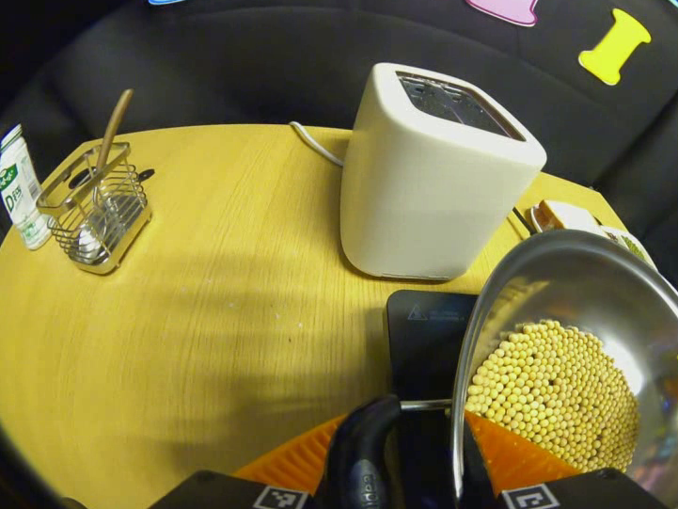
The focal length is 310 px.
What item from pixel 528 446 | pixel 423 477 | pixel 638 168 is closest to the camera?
pixel 528 446

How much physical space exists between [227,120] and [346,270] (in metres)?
0.426

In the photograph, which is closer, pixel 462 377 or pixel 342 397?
pixel 462 377

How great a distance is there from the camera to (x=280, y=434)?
0.175 m

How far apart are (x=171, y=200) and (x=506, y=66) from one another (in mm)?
591

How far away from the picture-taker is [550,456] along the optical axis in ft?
0.206

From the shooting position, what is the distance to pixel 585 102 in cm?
41.8

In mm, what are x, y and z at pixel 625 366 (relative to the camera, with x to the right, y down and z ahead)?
(253, 111, 159)

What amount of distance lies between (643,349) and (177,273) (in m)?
0.448

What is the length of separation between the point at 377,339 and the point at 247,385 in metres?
0.113

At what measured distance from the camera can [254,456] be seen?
160 mm

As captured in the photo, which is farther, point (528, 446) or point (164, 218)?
point (164, 218)

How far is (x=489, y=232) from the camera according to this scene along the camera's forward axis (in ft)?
0.694

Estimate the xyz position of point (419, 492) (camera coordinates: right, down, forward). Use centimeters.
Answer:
(3.6, 15.0, 11.3)

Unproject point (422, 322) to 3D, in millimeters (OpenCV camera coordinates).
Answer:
(59, 55, 203)

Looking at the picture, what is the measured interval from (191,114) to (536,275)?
601 millimetres

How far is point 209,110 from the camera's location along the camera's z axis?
46.1 cm

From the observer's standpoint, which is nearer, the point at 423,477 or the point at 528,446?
the point at 528,446

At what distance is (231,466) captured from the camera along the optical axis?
152 mm

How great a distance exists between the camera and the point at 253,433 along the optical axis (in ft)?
0.569

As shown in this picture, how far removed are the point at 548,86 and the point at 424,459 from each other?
0.703 metres

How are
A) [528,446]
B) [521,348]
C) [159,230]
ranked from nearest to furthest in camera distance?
[528,446] < [521,348] < [159,230]

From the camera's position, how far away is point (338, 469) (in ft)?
0.259
